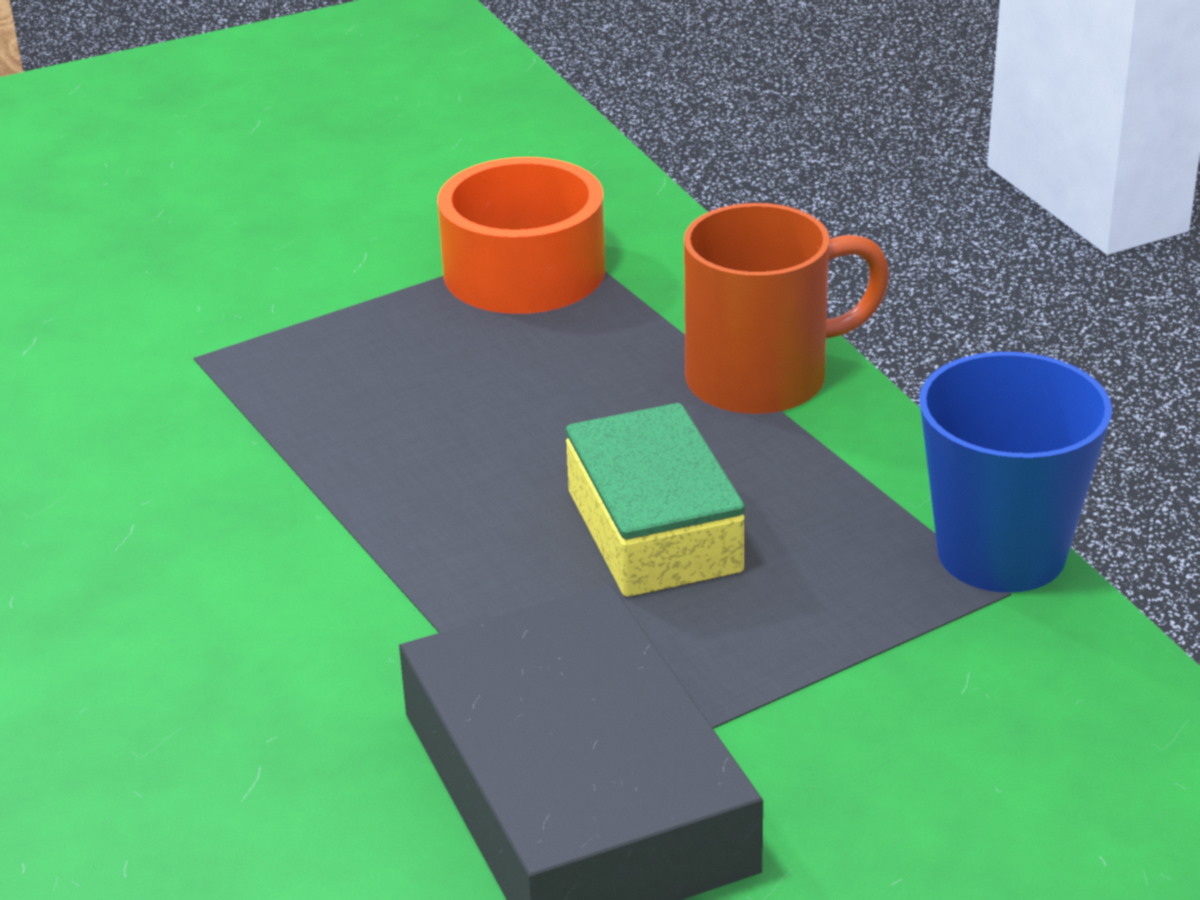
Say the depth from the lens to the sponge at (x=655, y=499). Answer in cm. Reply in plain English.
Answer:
Roughly 104 cm.
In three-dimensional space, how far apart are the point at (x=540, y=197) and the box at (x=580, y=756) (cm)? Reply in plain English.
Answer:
That's roughly 48 cm.
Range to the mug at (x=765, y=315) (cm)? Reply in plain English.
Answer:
Maybe 113 cm.
